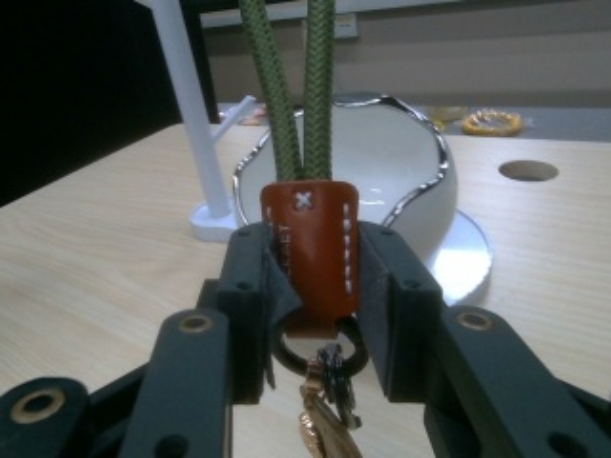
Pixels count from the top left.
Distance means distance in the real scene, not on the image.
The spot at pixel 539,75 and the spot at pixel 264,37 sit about 161.5 cm from each other.
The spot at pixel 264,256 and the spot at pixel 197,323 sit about 2.3 cm from each other.
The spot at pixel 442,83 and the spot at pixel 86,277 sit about 150.4 cm from each other.
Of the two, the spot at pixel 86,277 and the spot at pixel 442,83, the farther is the spot at pixel 442,83.
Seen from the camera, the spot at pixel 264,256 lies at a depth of 8.8 cm.
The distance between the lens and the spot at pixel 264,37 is 10.3 cm.
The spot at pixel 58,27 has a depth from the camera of 79.0 cm.
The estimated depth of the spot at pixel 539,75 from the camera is 143.6 cm.
